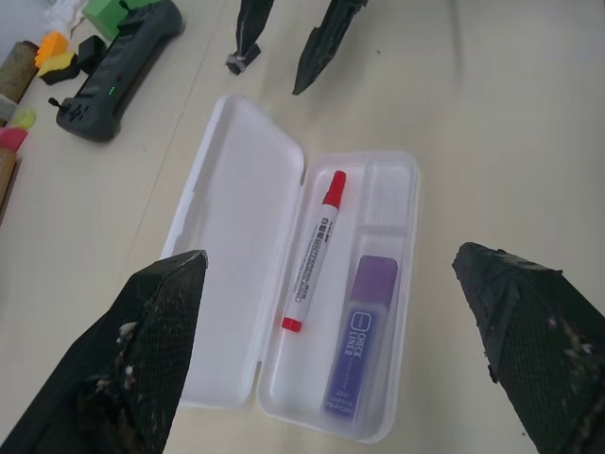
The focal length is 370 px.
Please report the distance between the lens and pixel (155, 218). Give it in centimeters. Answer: Depth: 37.5 centimeters.
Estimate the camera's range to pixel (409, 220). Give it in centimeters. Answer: The camera is 26.8 centimeters from pixel (409, 220).
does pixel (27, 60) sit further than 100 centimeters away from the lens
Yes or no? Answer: No
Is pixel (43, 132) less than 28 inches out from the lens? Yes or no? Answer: Yes
